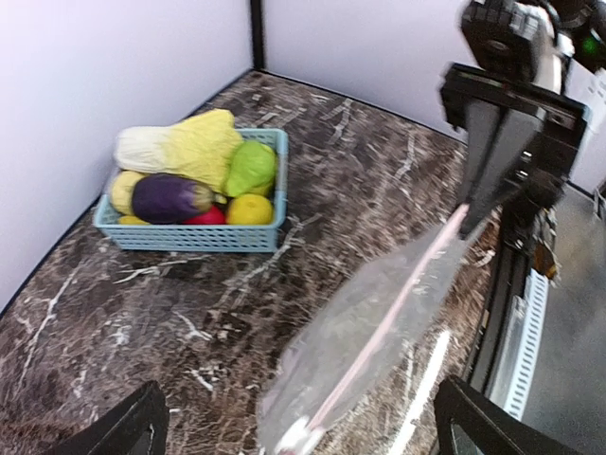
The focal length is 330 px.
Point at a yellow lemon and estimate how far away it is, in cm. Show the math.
Position in the image: (249, 209)
Edges: (228, 209), (273, 209)
Size in pixels = 273 − 228 = 45 px
Actual size ≈ 6.5 cm
Depth = focal length × actual size / size in pixels = 330 × 6.5 / 45 = 47.7 cm
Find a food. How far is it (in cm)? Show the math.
Position in the image: (253, 161)
Edges: (246, 193), (260, 143)
Size in pixels = √((260 − 246)² + (193 − 143)²) = 52 px
Actual size ≈ 7.6 cm
Depth = focal length × actual size / size in pixels = 330 × 7.6 / 52 = 48.2 cm
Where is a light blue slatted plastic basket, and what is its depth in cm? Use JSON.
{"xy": [175, 237], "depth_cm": 46.3}
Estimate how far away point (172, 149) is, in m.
0.429
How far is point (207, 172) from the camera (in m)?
0.433
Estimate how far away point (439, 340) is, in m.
0.423
